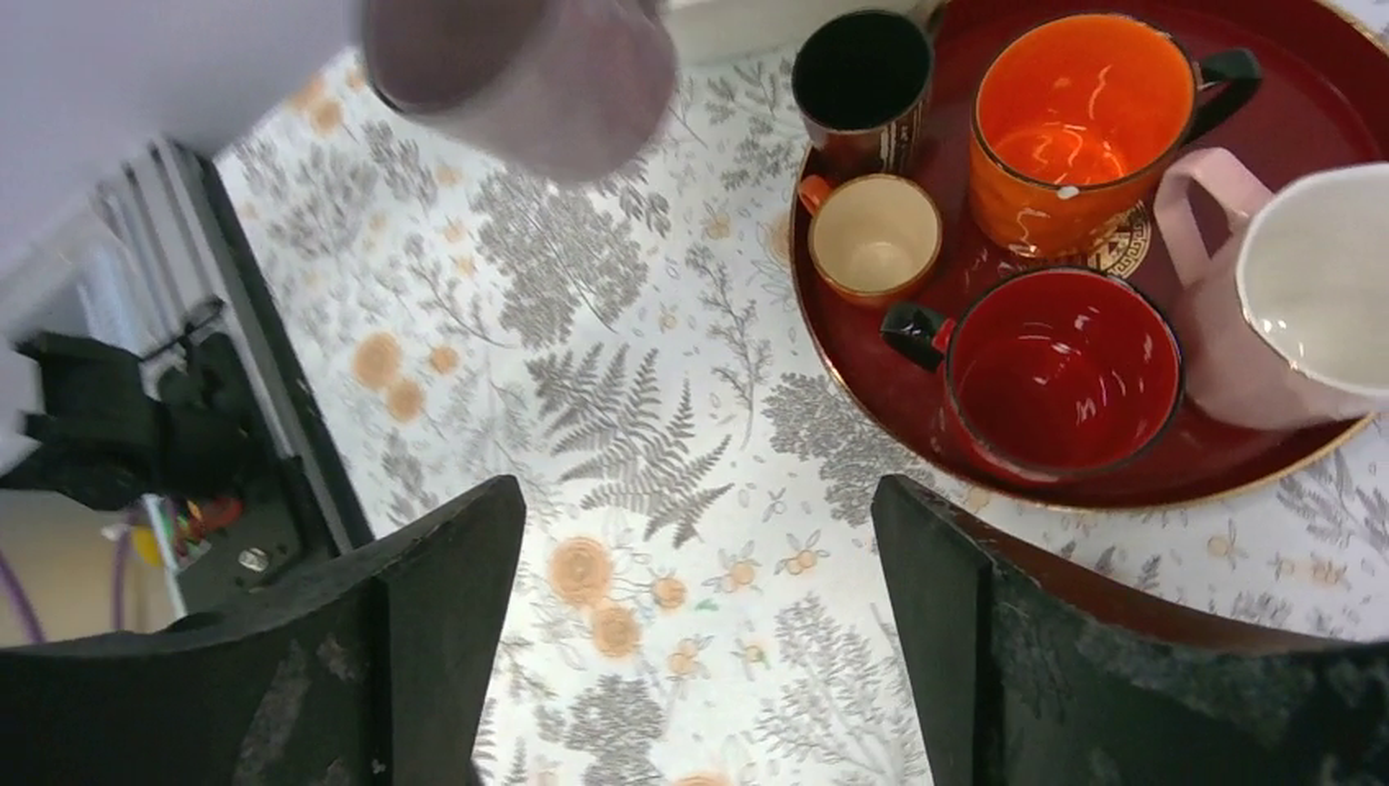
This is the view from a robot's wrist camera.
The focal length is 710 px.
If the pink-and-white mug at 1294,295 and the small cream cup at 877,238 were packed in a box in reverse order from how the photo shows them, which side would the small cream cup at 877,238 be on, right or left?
right

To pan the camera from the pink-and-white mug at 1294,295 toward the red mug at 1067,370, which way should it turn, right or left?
left

